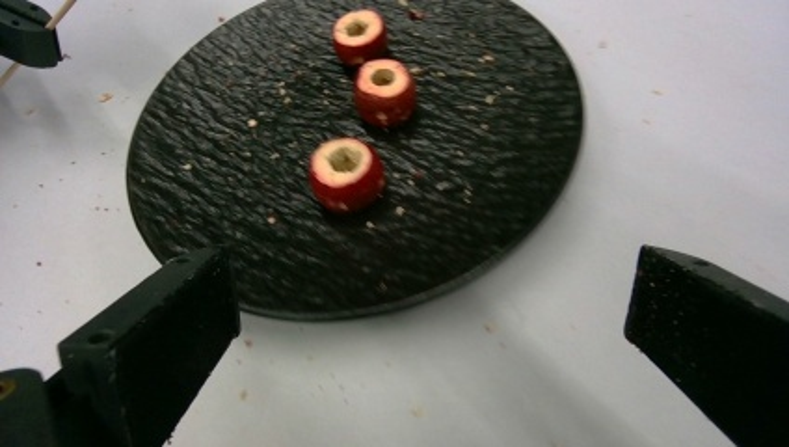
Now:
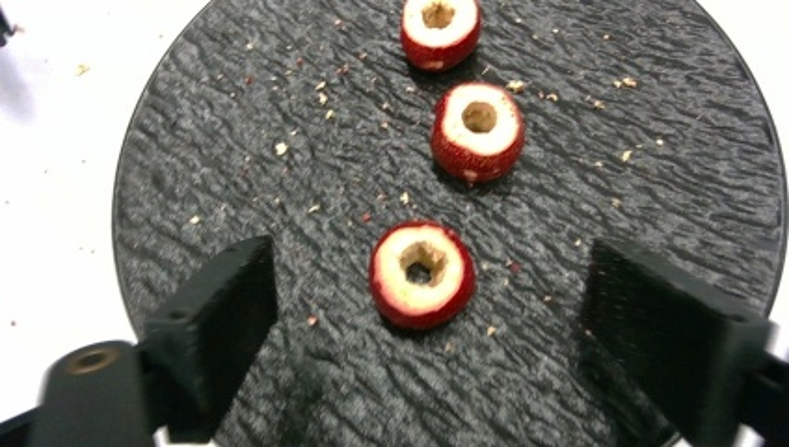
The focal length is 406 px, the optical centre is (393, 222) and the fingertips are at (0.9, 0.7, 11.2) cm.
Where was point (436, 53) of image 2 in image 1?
[356, 50]
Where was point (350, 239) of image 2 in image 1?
[301, 170]
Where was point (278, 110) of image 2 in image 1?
[250, 101]
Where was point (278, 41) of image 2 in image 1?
[251, 60]
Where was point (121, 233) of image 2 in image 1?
[133, 174]
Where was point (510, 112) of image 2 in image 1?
[404, 74]
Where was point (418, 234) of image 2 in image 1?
[340, 142]
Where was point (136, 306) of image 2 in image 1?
[143, 218]
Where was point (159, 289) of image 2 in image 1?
[158, 208]
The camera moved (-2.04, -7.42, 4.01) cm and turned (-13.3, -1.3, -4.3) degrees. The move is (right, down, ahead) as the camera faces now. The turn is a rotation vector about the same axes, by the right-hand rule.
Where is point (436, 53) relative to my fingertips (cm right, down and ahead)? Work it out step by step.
Same point in image 1: (356, 50)
Lens distortion: small
Without the rotation = (356, 50) rotated by (13.3, 1.3, 4.3) degrees = (379, -78)
Shift in y = -78 - 53 = -131 px
Pixels from centre = -78 - 222 = -300 px
Depth = (focal length * move down - pixels from centre * move ahead) / shift = (406 * (-7.42) - (-300) * 4.01) / (-131) = (-3012.52 - (-1203)) / (-131) = -1809.52 / (-131) = 13.8 cm
Right of the camera = (x - centre x) * depth / focal length = (436 - 393) * 13.8 / 406 = 1.5 cm
Down from the camera = (y - centre y) * depth / focal length = (53 - 222) * 13.8 / 406 = -5.7 cm
From the fingertips = (right, down, depth) - fingertips = (1.5, -5.7, 13.8) - (0.9, 0.7, 11.2) = (0.6, -6.4, 2.6) cm
If I closed now, would that point be between the fingertips? no
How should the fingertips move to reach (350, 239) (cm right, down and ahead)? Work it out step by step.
Same point in image 1: (301, 170)
Lens distortion: small
Without the rotation = (301, 170) rotated by (13.3, 1.3, 4.3) degrees = (313, 63)
Shift in y = 63 - 239 = -176 px
Pixels from centre = 63 - 222 = -159 px
Depth = (focal length * move down - pixels from centre * move ahead) / shift = (406 * (-7.42) - (-159) * 4.01) / (-176) = (-3012.52 - (-637.59)) / (-176) = -2374.93 / (-176) = 13.5 cm
Right of the camera = (x - centre x) * depth / focal length = (350 - 393) * 13.5 / 406 = -1.4 cm
Down from the camera = (y - centre y) * depth / focal length = (239 - 222) * 13.5 / 406 = 0.6 cm
From the fingertips = (right, down, depth) - fingertips = (-1.4, 0.6, 13.5) - (0.9, 0.7, 11.2) = (-2.3, -0.1, 2.3) cm
If I closed now, would that point be between the fingertips? no
